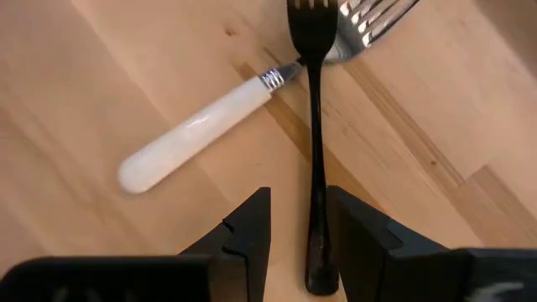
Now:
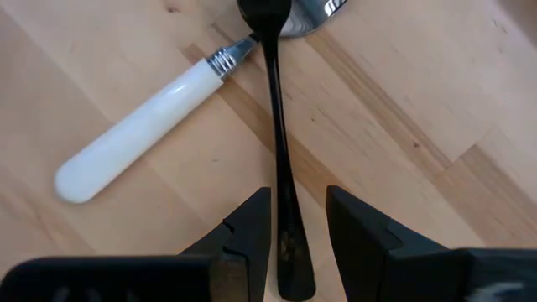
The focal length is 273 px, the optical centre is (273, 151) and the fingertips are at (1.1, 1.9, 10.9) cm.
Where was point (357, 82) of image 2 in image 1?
[385, 105]
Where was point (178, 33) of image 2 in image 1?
[233, 53]
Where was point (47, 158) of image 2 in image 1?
[109, 153]
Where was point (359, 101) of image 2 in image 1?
[387, 121]
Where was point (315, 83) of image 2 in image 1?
[350, 104]
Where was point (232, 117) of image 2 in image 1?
[275, 128]
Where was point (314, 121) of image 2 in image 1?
[346, 136]
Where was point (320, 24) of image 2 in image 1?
[357, 54]
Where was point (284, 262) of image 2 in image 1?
[312, 260]
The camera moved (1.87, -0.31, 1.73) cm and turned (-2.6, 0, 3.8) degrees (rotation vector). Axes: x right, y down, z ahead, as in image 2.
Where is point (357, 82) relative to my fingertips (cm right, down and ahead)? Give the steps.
Same point in image 1: (385, 105)
Lens distortion: small
With the camera's turn undone = (385, 105) rotated by (2.6, 0, -3.8) degrees = (382, 85)
Disparity in x = 382 - 357 = 25 px
Pixels from centre = 382 - 273 = 109 px
Depth = (focal length · move right - pixels from centre · move ahead) / disparity = (273 · 1.87 - 109 · 1.73) / 25 = (510.51 - 188.57) / 25 = 321.94 / 25 = 12.9 cm
Right of the camera = (x - centre x) · depth / focal length = (357 - 273) · 12.9 / 273 = 4.0 cm
Down from the camera = (y - centre y) · depth / focal length = (82 - 151) · 12.9 / 273 = -3.3 cm
Offset = (right, down, depth) - fingertips = (4.0, -3.3, 12.9) - (1.1, 1.9, 10.9) = (2.9, -5.2, 2.0) cm
If I closed now, would that point be between the fingertips? no
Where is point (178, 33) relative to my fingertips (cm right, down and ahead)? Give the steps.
Same point in image 1: (233, 53)
Lens distortion: small
With the camera's turn undone = (233, 53) rotated by (2.6, 0, -3.8) degrees = (225, 42)
Disparity in x = 225 - 178 = 47 px
Pixels from centre = 225 - 273 = -48 px
Depth = (focal length · move right - pixels from centre · move ahead) / disparity = (273 · 1.87 - (-48) · 1.73) / 47 = (510.51 - (-83.04)) / 47 = 593.55 / 47 = 12.6 cm
Right of the camera = (x - centre x) · depth / focal length = (178 - 273) · 12.6 / 273 = -4.4 cm
Down from the camera = (y - centre y) · depth / focal length = (33 - 151) · 12.6 / 273 = -5.4 cm
Offset = (right, down, depth) - fingertips = (-4.4, -5.4, 12.6) - (1.1, 1.9, 10.9) = (-5.5, -7.3, 1.7) cm
If I closed now, would that point be between the fingertips? no
